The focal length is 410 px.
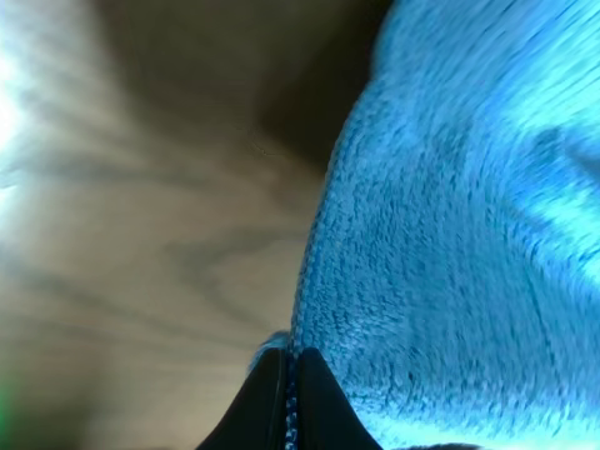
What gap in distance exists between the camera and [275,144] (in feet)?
0.48

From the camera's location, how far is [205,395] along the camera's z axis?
0.762 feet

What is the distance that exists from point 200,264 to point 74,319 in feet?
0.18

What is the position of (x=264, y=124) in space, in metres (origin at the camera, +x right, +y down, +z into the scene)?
(-0.012, -0.034, 0.139)

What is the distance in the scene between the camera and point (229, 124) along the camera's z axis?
13.3 cm

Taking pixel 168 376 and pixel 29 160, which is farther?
pixel 168 376

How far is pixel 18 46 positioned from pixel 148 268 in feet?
0.28

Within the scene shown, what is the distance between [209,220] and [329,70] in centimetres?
6.9

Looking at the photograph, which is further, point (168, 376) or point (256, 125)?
point (168, 376)

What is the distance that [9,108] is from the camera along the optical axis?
0.10 metres

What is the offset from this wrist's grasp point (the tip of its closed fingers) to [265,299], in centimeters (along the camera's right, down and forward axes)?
(-1.3, 0.2, 10.3)

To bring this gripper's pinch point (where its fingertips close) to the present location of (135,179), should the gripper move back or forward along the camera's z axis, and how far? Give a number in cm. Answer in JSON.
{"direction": "forward", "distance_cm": 3.7}

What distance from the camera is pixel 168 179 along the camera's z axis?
0.14 meters

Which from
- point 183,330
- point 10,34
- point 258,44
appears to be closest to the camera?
point 10,34

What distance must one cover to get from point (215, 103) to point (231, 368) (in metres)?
0.15

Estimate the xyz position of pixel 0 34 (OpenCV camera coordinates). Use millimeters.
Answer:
(-72, -46, 94)

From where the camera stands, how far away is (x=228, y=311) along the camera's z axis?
19.3cm

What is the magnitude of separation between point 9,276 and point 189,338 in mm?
83

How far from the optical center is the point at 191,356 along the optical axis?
0.20 m

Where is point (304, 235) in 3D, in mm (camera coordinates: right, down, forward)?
(2, 5, 181)

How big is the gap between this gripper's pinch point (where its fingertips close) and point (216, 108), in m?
0.08

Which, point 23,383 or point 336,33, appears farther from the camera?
point 23,383

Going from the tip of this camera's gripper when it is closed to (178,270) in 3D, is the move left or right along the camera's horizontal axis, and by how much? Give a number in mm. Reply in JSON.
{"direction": "left", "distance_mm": 46}

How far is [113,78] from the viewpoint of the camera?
0.362ft

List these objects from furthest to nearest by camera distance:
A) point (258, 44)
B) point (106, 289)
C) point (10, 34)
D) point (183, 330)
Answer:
point (183, 330) → point (106, 289) → point (258, 44) → point (10, 34)

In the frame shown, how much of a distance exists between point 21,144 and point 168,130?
4.0 centimetres

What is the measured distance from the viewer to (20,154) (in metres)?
0.11
